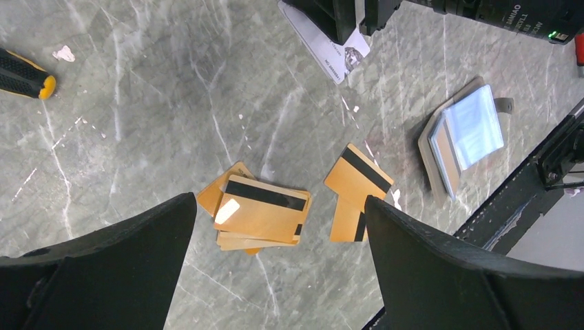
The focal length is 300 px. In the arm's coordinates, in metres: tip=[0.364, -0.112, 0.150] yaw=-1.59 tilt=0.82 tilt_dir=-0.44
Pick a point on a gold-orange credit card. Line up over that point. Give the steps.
Gold-orange credit card: at (357, 180)
Spot straight below the gripper: (224, 163)
Offset right in the picture ≈ 0.151 m
Offset up in the picture ≈ -0.027 m
Picture right, in the arm's axes = (cos(yaw), sin(yaw)) = (cos(-1.59), sin(-1.59)) = (-0.019, -1.000)
Picture up, in the arm's axes = (-sin(yaw), cos(yaw)) = (1.000, -0.019)
Move = offset right × picture right + offset up × picture up = 0.151 × (-0.019, -1.000) + (-0.027) × (1.000, -0.019) = (-0.030, -0.150) m
Goal = tip + move = (0.364, -0.112) + (-0.030, -0.150) = (0.334, -0.262) m
Distance to move = √((-0.030)² + (-0.150)²) = 0.153 m
Lined up already (within 0.02 m)? 0.153 ≥ 0.02, so no
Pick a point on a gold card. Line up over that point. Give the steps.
Gold card: at (349, 229)
Spot straight below the gripper: (224, 163)
Offset right in the picture ≈ 0.145 m
Offset up in the picture ≈ -0.087 m
Picture right, in the arm's axes = (cos(yaw), sin(yaw)) = (cos(-1.59), sin(-1.59)) = (-0.019, -1.000)
Picture up, in the arm's axes = (-sin(yaw), cos(yaw)) = (1.000, -0.019)
Move = offset right × picture right + offset up × picture up = 0.145 × (-0.019, -1.000) + (-0.087) × (1.000, -0.019) = (-0.090, -0.143) m
Goal = tip + move = (0.364, -0.112) + (-0.090, -0.143) = (0.274, -0.255) m
Distance to move = √((-0.090)² + (-0.143)²) = 0.169 m
Lined up already (within 0.02 m)? 0.169 ≥ 0.02, so no
